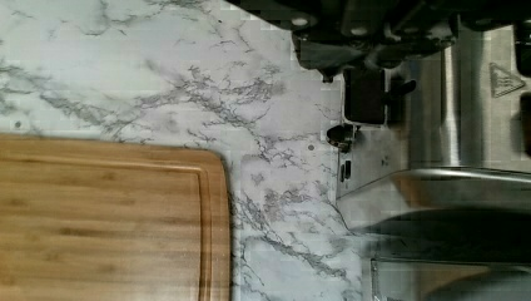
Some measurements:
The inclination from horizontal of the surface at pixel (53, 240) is 1°.
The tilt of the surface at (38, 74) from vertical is 90°.
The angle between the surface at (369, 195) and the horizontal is 88°.
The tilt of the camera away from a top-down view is 15°.
